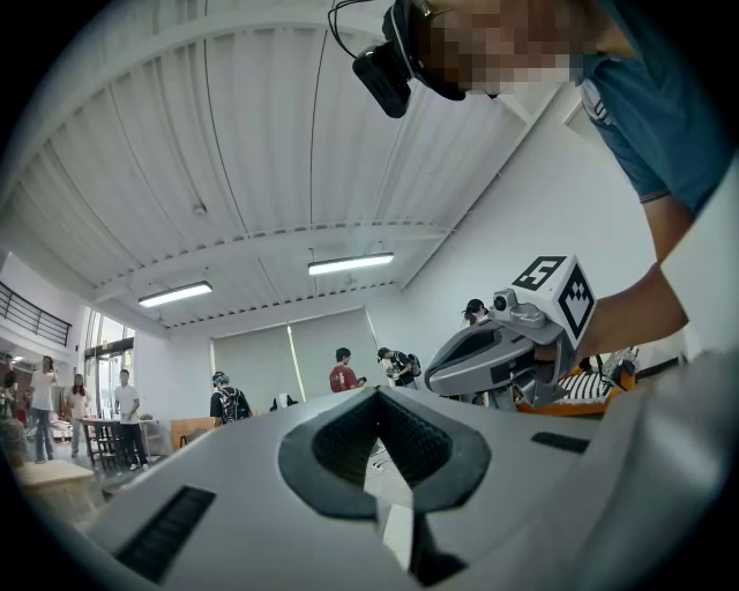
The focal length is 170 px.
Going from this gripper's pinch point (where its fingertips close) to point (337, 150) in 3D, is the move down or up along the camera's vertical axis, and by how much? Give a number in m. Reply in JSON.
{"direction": "up", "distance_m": 1.252}

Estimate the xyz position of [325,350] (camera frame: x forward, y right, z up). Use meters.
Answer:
(3.328, -0.939, -1.029)

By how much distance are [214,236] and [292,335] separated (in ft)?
7.72

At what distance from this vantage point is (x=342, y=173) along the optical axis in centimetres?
135.9

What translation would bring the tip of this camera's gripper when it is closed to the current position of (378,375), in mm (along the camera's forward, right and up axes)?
(3252, 111, -1511)

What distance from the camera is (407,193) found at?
1.78 meters

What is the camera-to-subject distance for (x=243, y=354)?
9.411 ft

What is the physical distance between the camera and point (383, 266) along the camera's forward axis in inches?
125.31

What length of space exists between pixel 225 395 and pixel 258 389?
132.8 centimetres

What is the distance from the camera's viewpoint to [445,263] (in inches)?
111.14

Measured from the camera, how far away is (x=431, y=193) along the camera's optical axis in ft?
6.14

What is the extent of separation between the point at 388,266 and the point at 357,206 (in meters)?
1.59

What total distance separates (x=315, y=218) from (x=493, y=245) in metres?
2.23

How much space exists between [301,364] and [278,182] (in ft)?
9.86

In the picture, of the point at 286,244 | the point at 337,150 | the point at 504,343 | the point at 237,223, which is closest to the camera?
the point at 504,343

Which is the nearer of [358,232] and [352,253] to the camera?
[358,232]

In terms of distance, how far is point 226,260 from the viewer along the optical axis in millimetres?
1578

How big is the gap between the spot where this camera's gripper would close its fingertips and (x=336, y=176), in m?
1.74

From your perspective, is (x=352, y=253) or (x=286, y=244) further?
(x=352, y=253)

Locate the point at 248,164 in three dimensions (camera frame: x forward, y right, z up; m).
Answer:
(0.972, -0.947, 1.033)

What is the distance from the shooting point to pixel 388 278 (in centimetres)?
376.8

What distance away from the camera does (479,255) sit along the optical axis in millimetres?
2205

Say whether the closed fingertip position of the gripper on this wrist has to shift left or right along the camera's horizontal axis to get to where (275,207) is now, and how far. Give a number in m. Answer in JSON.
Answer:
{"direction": "left", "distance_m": 0.927}

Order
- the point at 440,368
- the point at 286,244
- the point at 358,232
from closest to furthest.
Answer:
the point at 440,368 < the point at 286,244 < the point at 358,232

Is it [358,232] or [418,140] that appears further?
[358,232]

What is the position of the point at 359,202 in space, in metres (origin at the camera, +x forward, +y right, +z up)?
(1.733, -0.135, 1.037)

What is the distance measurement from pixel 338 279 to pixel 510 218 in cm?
279.3
